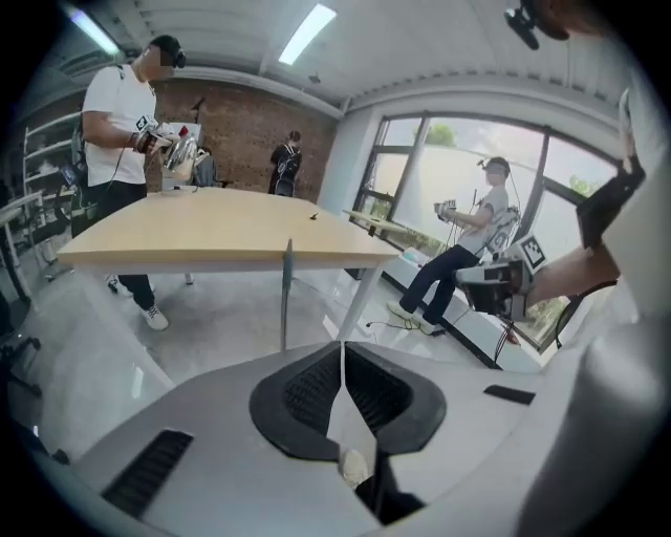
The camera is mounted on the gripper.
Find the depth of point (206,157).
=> I'd estimate 57.6in.
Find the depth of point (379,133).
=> I'd estimate 92.9in.
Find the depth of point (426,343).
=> I'd estimate 47.8in.
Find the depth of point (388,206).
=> I'd estimate 98.8in.
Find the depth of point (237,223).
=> I'd estimate 15.0in.
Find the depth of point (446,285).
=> I'd estimate 48.2in.
